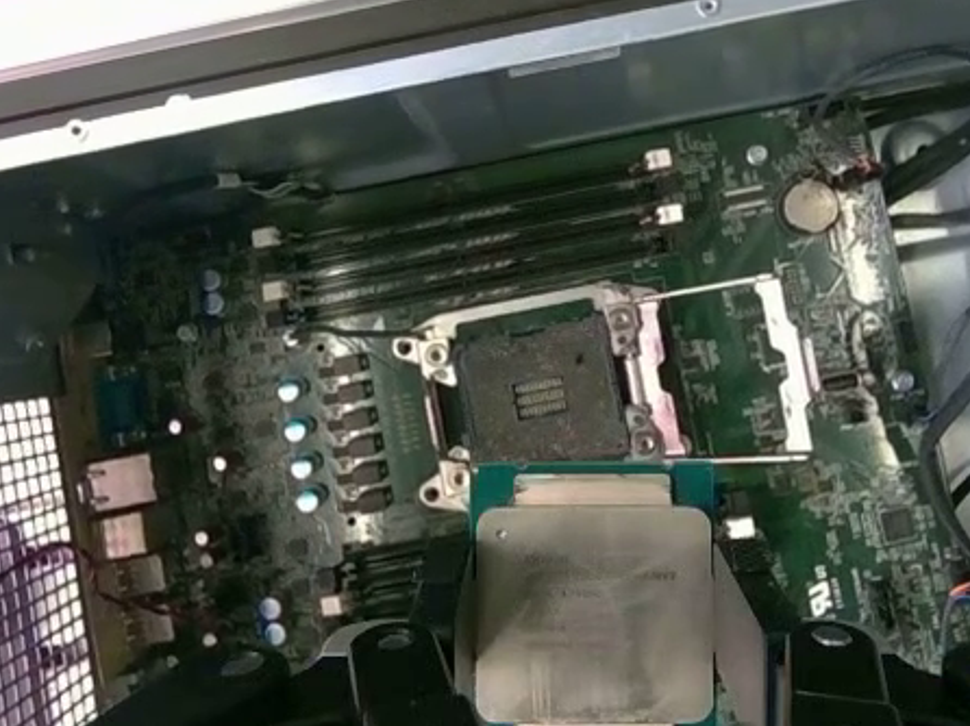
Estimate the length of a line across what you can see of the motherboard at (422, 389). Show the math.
Physical size ~ 31.0 cm
Endpoints: (92, 389), (923, 389)
Size in the image = 923 - 92 = 831 px
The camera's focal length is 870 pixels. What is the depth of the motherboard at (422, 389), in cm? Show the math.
Depth = focal length * physical size / size in the image = 870 * 31.0 / 831 = 32.5 cm
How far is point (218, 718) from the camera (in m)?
0.096
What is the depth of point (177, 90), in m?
0.186
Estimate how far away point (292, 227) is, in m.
0.329
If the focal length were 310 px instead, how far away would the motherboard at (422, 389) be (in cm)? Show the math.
Depth = focal length * physical size / size in the image = 310 * 31.0 / 831 = 11.6 cm
